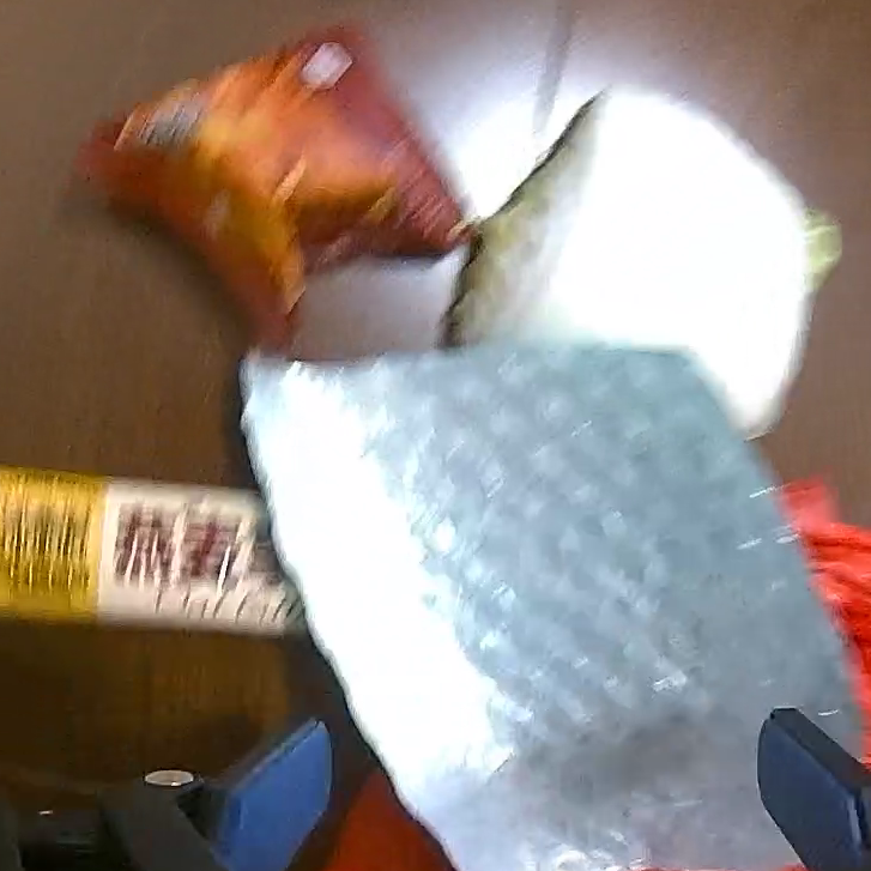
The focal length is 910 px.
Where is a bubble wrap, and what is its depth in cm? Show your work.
Position in the image: (544, 563)
Edge pixels: (457, 351), (671, 869)
Size in pixels = sqrt((671 - 457)^2 + (869 - 351)^2) = 560 px
Actual size ≈ 11.6 cm
Distance = focal length * actual size / size in pixels = 910 * 11.6 / 560 = 18.9 cm
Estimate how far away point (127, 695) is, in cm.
17.6
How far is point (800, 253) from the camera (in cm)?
20.0
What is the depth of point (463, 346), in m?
0.182
